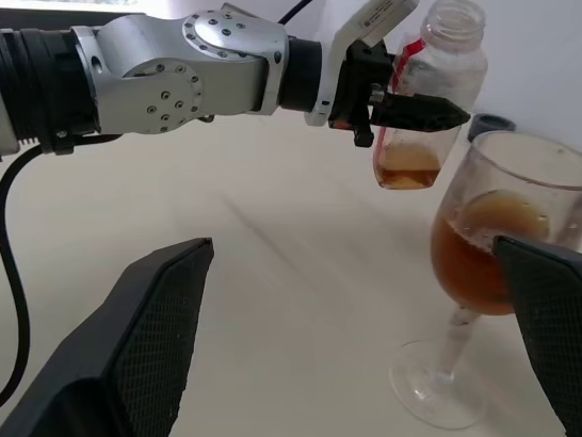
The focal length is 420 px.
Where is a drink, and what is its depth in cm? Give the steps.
Position in the image: (406, 167)
Edges: (375, 166), (439, 166)
Span in the image = 439 - 375 = 64 px
Actual span: about 5.1 cm
Depth = focal length * actual span / span in the image = 420 * 5.1 / 64 = 33.5 cm
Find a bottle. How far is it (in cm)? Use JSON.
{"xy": [443, 64], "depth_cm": 26.2}
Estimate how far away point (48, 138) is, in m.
0.22
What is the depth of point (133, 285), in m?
0.07
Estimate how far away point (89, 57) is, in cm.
21.3
